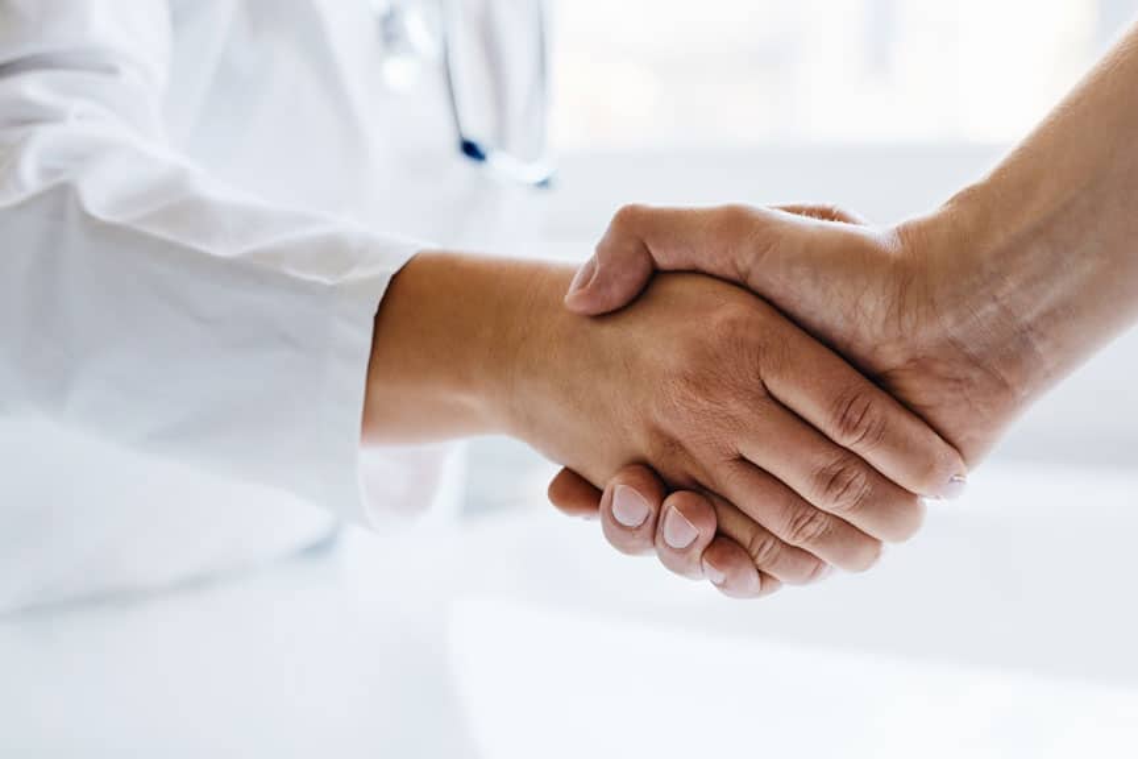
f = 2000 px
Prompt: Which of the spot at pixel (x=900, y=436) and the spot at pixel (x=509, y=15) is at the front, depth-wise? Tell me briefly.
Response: The spot at pixel (x=900, y=436) is nearer.

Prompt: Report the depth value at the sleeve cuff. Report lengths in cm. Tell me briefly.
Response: The sleeve cuff sits about 65.5 centimetres away.

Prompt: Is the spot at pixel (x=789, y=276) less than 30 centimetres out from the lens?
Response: nope

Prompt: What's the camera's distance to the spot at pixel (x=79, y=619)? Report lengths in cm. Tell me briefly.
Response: It's 72.9 centimetres away.

